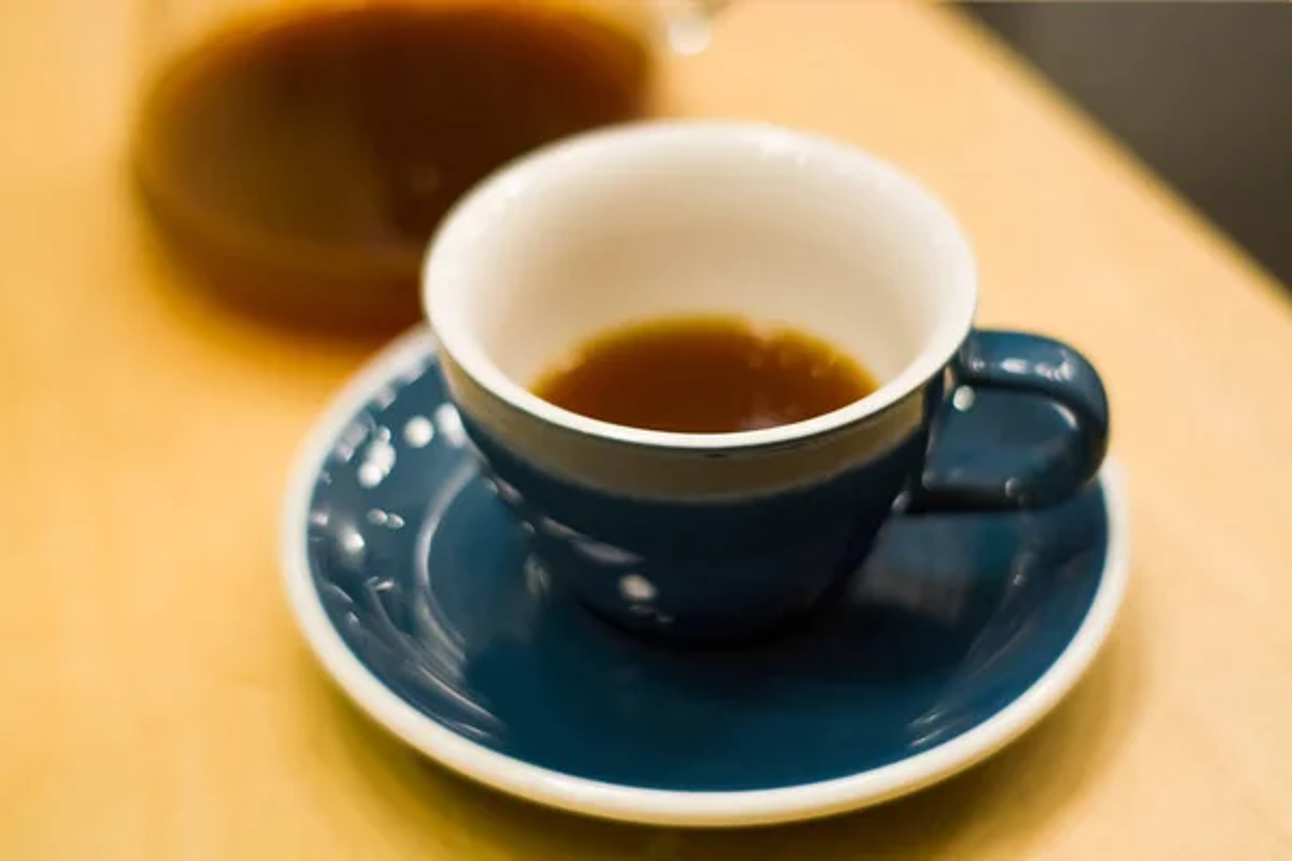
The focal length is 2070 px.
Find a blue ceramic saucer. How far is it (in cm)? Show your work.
Position in the image: (657, 707)
Endpoints: (289, 584), (1064, 687)
Size in pixels = sqrt((1064 - 289)^2 + (687 - 584)^2) = 782 px
Real size: about 12.5 cm
Depth = focal length * real size / size in pixels = 2070 * 12.5 / 782 = 33.1 cm
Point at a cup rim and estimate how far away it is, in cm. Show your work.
Position in the image: (634, 143)
Endpoints: (423, 263), (974, 280)
Size in pixels = sqrt((974 - 423)^2 + (280 - 263)^2) = 551 px
Real size: about 9.1 cm
Depth = focal length * real size / size in pixels = 2070 * 9.1 / 551 = 34.2 cm
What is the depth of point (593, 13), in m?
0.46
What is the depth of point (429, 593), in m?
0.35
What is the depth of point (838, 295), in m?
0.36
